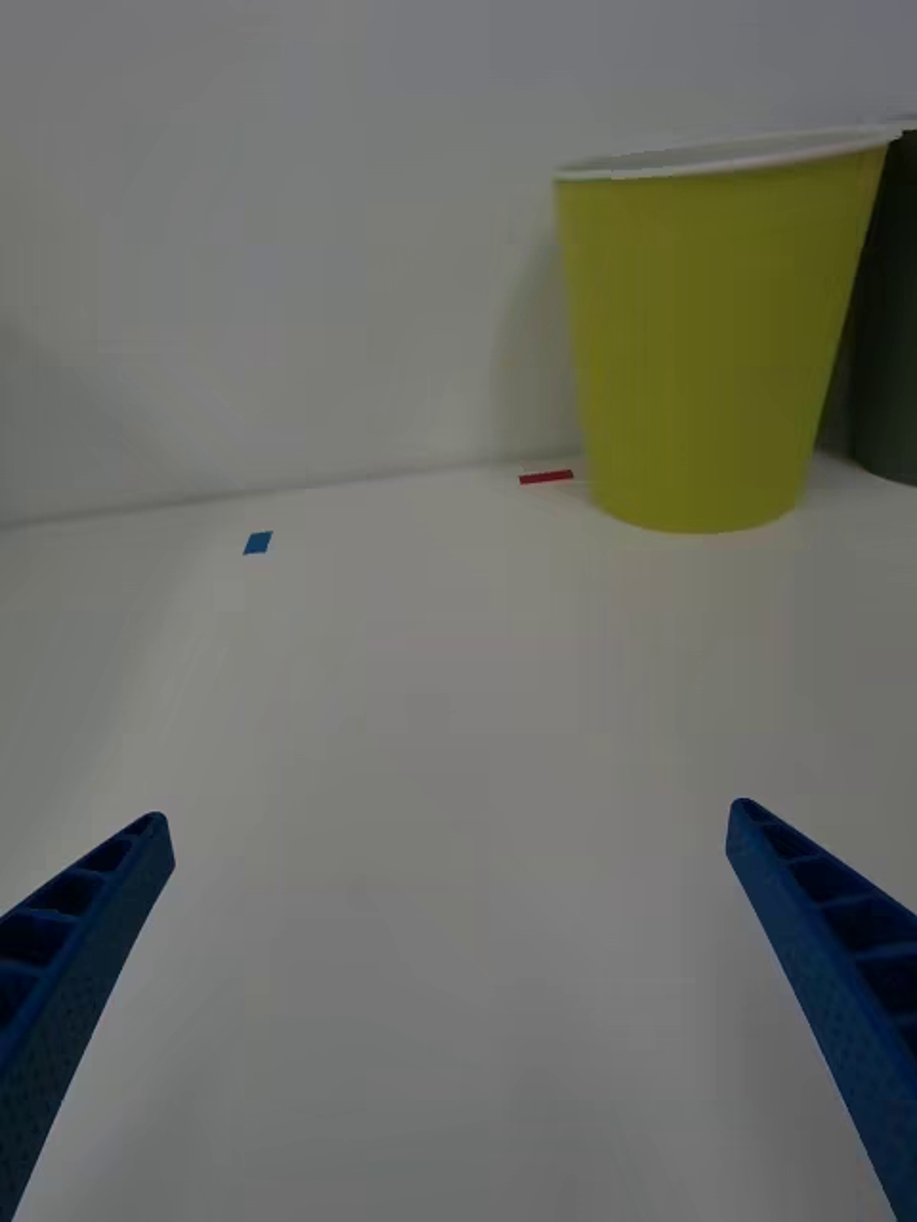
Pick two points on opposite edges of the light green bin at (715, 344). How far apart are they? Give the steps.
Actual size: about 26.2 cm
Edge pixels: (722, 145), (767, 522)
Size in the image = sqrt((767 - 722)^2 + (522 - 145)^2) = 380 px
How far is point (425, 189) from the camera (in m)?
0.551
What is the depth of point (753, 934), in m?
0.270
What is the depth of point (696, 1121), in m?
0.222
